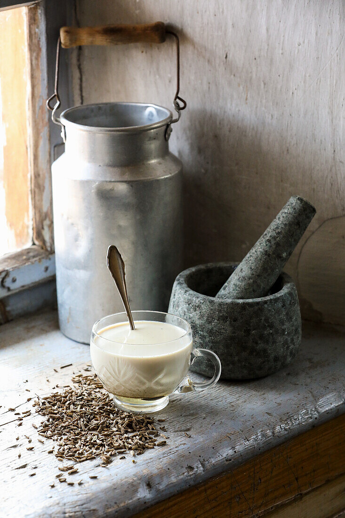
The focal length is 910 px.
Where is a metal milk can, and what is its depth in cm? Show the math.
Position in the image: (114, 198)
Edges: (88, 341), (122, 27)
Apparent size = √((122 - 88)² + (341 - 27)²) = 316 px
Physical size ≈ 32.9 cm
Distance from the camera = focal length · physical size / apparent size = 910 · 32.9 / 316 = 94.7 cm
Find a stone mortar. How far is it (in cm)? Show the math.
Position in the image: (238, 322)
Edges: (173, 287), (296, 352)
Apparent size = √((296 - 173)² + (352 - 287)²) = 139 px
Physical size ≈ 13.5 cm
Distance from the camera = focal length · physical size / apparent size = 910 · 13.5 / 139 = 88.4 cm
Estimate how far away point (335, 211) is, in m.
0.954
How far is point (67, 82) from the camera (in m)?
1.065
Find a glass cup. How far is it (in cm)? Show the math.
Position in the image: (147, 362)
Edges: (91, 354), (220, 373)
Apparent size = √((220 - 91)² + (373 - 354)²) = 130 px
Physical size ≈ 11.9 cm
Distance from the camera = focal length · physical size / apparent size = 910 · 11.9 / 130 = 83.3 cm
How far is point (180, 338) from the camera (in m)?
0.828
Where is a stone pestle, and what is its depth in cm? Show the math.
Position in the image: (269, 253)
Edges: (234, 298), (308, 202)
Apparent size = √((308 - 234)² + (298 - 202)²) = 121 px
Physical size ≈ 12.0 cm
Distance from the camera = focal length · physical size / apparent size = 910 · 12.0 / 121 = 90.2 cm
